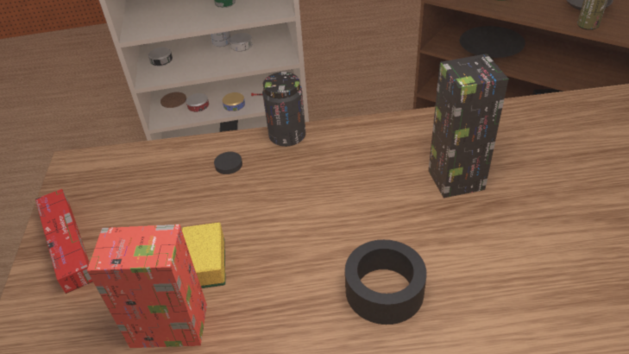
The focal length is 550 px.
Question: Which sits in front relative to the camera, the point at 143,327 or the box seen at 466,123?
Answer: The point at 143,327

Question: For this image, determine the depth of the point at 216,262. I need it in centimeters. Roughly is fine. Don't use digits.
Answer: Seventy-nine centimetres

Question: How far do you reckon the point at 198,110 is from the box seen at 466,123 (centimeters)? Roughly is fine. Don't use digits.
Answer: One hundred forty-seven centimetres

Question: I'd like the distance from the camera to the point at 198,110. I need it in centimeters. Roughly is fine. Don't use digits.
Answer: Two hundred eleven centimetres

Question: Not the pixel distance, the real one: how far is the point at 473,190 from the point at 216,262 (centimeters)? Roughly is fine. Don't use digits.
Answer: Forty-three centimetres

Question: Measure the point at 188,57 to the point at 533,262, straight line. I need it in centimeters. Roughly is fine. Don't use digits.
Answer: One hundred sixty centimetres

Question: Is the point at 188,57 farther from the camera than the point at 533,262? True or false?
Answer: True

